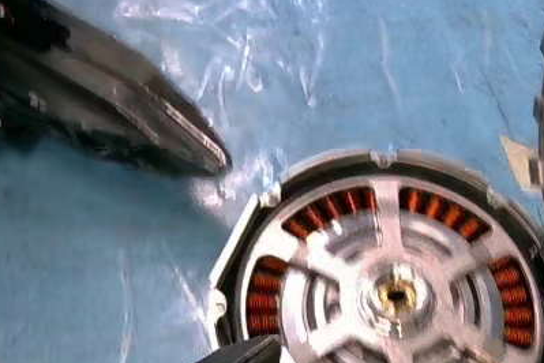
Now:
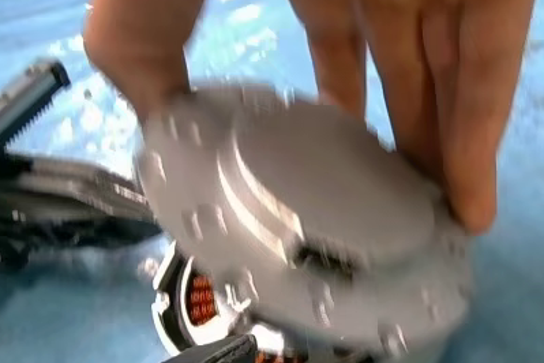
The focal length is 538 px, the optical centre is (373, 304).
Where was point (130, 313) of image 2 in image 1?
[168, 235]
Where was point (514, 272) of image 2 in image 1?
out of view
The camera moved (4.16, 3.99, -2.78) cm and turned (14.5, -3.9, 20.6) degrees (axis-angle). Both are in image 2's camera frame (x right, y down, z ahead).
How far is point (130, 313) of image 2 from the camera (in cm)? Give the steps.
Same point in image 1: (168, 235)
Lens distortion: small
With the camera's turn undone = (168, 235) rotated by (-14.5, 3.9, -20.6) degrees = (219, 439)
Shift in y = 439 − 313 = 126 px
Pixels from centre = 439 − 304 = 135 px
Depth = (focal length × move down − pixels from centre × move ahead) / shift = (538 × 3.99 − 135 × (-2.78)) / 126 = (2146.62 − (-375.3)) / 126 = 2521.92 / 126 = 20.0 cm
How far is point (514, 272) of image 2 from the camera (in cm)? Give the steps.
Same point in image 1: out of view, so can't triangulate
Estimated depth ≈ 19.6 cm
